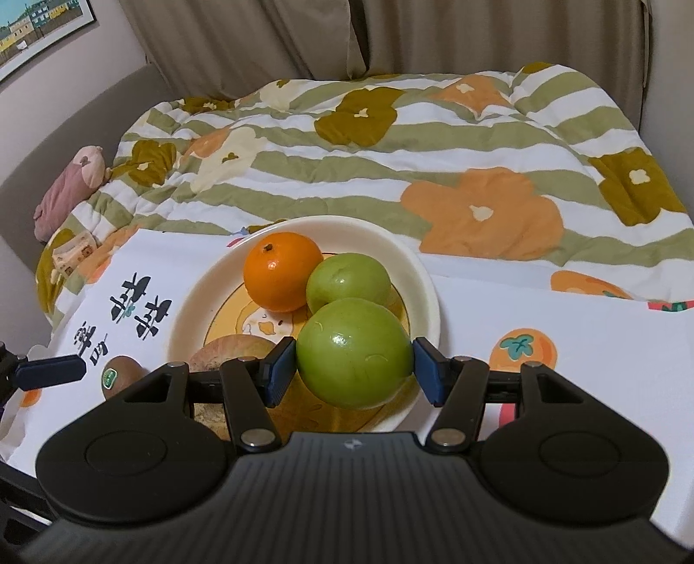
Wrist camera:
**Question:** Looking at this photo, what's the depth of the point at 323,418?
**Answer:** about 187 mm

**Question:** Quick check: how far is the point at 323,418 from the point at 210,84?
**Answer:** about 1657 mm

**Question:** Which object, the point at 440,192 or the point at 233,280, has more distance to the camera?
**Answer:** the point at 440,192

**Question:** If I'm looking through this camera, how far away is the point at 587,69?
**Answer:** about 749 mm

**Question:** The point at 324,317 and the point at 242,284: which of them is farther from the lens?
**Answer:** the point at 242,284

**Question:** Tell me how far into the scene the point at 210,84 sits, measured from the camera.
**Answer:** about 1312 mm

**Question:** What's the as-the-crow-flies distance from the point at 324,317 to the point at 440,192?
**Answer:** about 495 mm

